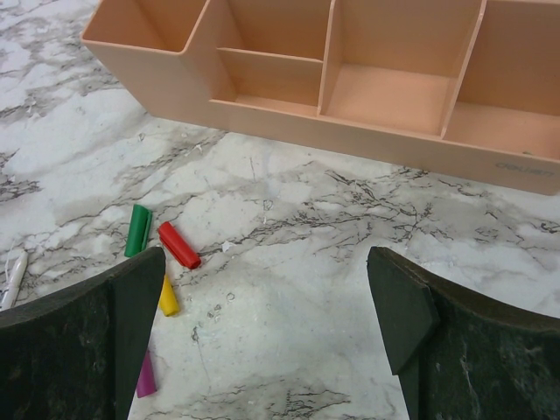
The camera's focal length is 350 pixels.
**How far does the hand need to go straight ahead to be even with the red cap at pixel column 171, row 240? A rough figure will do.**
66 mm

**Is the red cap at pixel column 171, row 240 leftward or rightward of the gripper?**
Left

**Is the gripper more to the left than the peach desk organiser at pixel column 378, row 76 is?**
Yes

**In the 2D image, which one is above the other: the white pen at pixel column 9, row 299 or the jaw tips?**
The jaw tips

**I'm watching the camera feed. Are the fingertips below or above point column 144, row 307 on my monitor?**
Above

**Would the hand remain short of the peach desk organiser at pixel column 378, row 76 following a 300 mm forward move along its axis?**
No

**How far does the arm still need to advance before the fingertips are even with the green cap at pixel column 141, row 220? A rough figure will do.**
85 mm

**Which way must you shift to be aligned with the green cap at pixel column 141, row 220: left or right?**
Left

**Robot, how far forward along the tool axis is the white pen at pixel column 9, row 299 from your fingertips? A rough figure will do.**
40 mm

